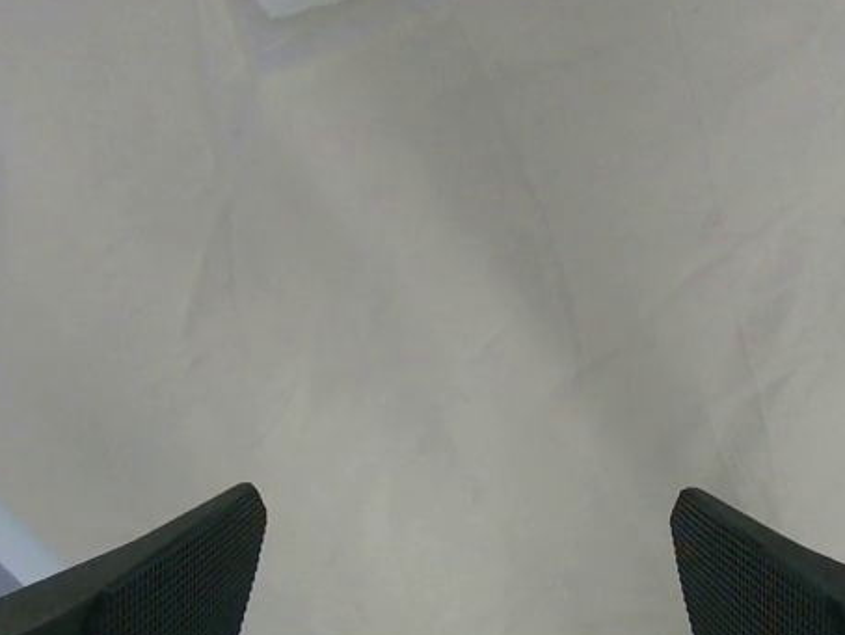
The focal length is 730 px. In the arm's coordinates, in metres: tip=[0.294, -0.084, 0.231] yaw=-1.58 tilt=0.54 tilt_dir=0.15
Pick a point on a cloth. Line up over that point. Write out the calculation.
Cloth: at (523, 243)
Where the gripper would land: (513, 297)
Error right in the image: about 0.005 m
Error up in the image: about 0.026 m
Image right, in the arm's axes = (cos(yaw), sin(yaw)) = (cos(-1.58), sin(-1.58)) = (-0.009, -1.000)
Image up, in the arm's axes = (-sin(yaw), cos(yaw)) = (1.000, -0.009)
Move = error right * image right + error up * image up = 0.005 * (-0.009, -1.000) + 0.026 * (1.000, -0.009) = (0.026, -0.005) m
New position = tip + move = (0.294, -0.084) + (0.026, -0.005) = (0.320, -0.089) m
Distance to move = sqrt(0.026^2 + (-0.005)^2) = 0.026 m
Lined up before the move (within 0.02 m)? 0.026 >= 0.02, so no
